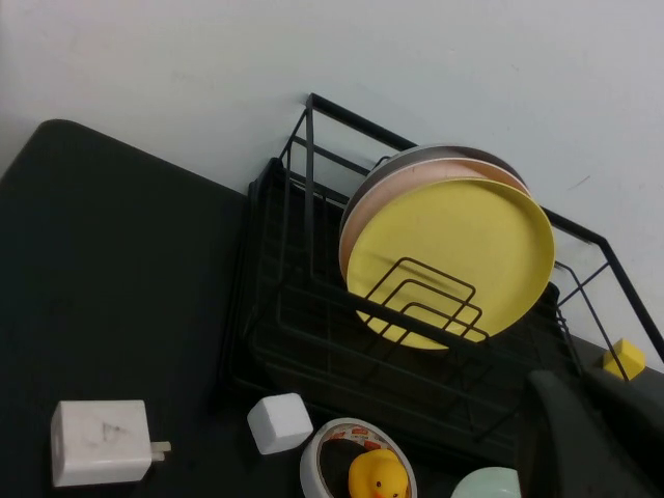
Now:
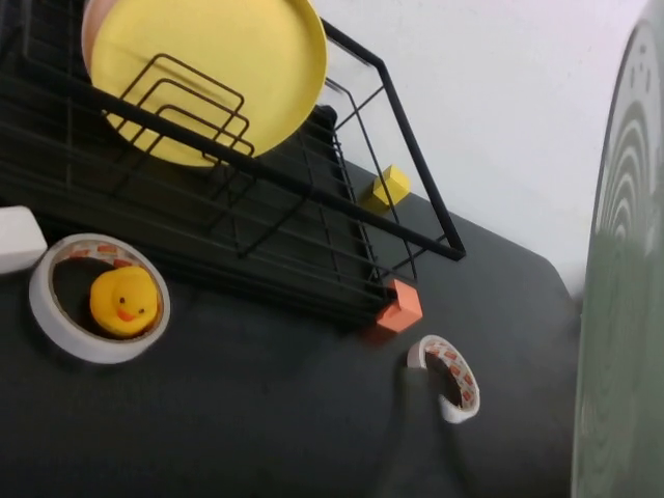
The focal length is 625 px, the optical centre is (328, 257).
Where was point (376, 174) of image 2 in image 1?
[606, 348]
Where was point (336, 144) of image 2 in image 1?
[561, 320]
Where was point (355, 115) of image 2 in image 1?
[579, 291]
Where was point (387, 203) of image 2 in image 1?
[621, 378]
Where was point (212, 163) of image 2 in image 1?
[445, 346]
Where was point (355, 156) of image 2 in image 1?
[582, 330]
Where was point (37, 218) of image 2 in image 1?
[305, 403]
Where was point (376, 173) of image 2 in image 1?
[606, 347]
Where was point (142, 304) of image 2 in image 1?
[396, 489]
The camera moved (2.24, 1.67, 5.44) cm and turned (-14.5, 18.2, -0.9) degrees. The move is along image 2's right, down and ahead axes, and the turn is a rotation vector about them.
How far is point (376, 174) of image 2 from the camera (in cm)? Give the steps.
Match in image 1: (606, 348)
Lens distortion: small
Without the rotation = (606, 348) rotated by (14.5, -18.2, 0.9) degrees = (390, 189)
Disparity in y = 189 - 174 = 15 px
Pixels from centre = 189 - 257 = -68 px
Depth = (focal length * move down - pixels from centre * move ahead) / disparity = (625 * 1.67 - (-68) * 5.44) / 15 = (1043.75 - (-369.92)) / 15 = 1413.67 / 15 = 94.2 cm
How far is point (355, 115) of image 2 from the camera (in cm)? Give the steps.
Match in image 1: (579, 291)
Lens distortion: small
Without the rotation = (579, 291) rotated by (14.5, -18.2, 0.9) degrees = (370, 135)
Disparity in y = 135 - 115 = 20 px
Pixels from centre = 135 - 257 = -122 px
Depth = (focal length * move down - pixels from centre * move ahead) / disparity = (625 * 1.67 - (-122) * 5.44) / 20 = (1043.75 - (-663.68)) / 20 = 1707.43 / 20 = 85.4 cm
